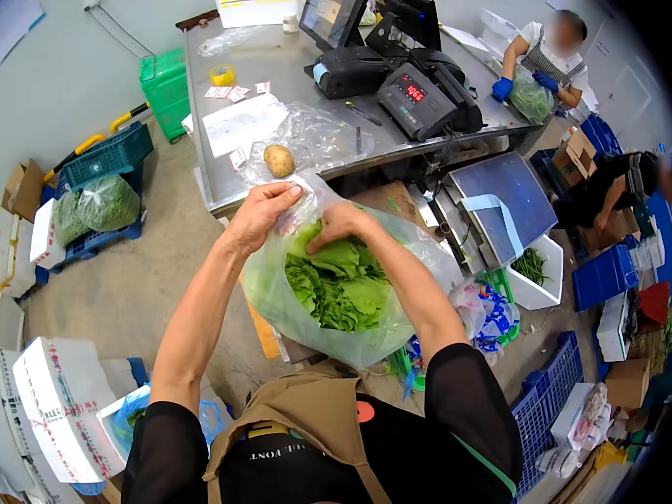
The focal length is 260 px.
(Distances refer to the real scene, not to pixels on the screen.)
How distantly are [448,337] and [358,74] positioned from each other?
79.5 cm

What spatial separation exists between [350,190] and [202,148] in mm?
756

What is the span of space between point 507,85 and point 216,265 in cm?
146.0

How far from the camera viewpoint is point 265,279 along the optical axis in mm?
451

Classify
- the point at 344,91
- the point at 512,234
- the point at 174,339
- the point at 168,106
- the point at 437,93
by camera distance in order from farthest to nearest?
the point at 168,106 → the point at 512,234 → the point at 344,91 → the point at 437,93 → the point at 174,339

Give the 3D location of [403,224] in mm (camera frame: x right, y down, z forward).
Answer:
(171, -68, 642)

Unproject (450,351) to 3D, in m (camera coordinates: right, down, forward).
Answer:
(0.153, 0.127, 0.297)

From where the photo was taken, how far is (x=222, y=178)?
0.66 meters

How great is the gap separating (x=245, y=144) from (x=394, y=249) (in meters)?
0.55

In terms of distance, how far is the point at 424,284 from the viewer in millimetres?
371

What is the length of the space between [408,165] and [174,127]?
5.646 ft

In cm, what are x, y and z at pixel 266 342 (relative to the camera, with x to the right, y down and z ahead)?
(-36.5, 48.8, 129.0)

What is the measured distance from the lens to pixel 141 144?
4.146 ft

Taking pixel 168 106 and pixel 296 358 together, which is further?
pixel 168 106

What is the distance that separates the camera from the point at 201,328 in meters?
0.30

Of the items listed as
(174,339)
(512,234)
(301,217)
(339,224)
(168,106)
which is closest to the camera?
(174,339)

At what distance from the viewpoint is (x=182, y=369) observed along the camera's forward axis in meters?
0.27

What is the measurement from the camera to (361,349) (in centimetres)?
52.5

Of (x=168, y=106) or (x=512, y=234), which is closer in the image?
(x=512, y=234)

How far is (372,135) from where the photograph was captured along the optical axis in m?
0.74

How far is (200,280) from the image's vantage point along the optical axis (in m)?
0.30

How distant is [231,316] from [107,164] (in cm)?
124.7

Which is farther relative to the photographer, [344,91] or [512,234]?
[512,234]
